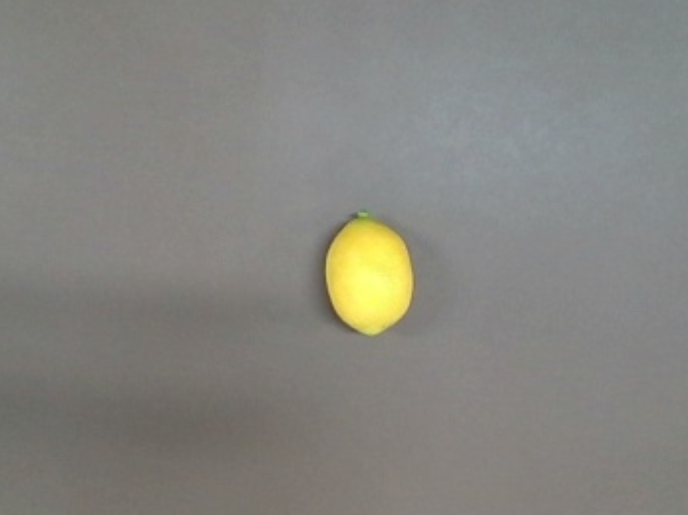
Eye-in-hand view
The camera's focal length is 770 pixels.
[request] Find the depth of point (687, 86).
[reply] The z-distance from the camera to point (687, 86) is 604 mm.
[request] What distance is point (549, 257) from the camera at?
[reply] Point (549, 257) is at a depth of 617 mm.
[request] Find the depth of point (502, 285).
[reply] Point (502, 285) has a depth from the camera of 620 mm.
[request] What's the depth of point (607, 162) in this frame?
[reply] Point (607, 162) sits 610 mm from the camera.
[request] Between point (545, 323) and point (502, 285), what's the distance?
[reply] Taking depth into account, point (545, 323) and point (502, 285) are 47 mm apart.
[request] Guess how far point (583, 378) is from the lens.
[reply] By my estimate, point (583, 378) is 626 mm from the camera.
